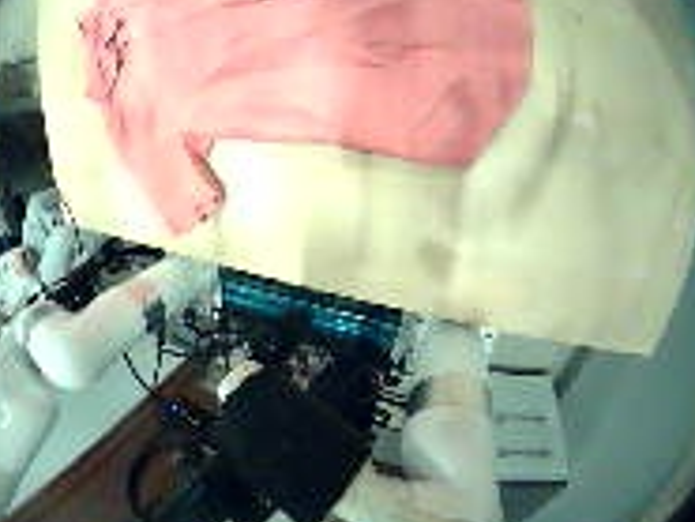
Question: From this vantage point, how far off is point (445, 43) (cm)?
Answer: 23.6 cm

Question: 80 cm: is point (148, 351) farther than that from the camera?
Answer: Yep

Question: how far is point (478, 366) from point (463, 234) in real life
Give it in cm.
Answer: 14.3 cm

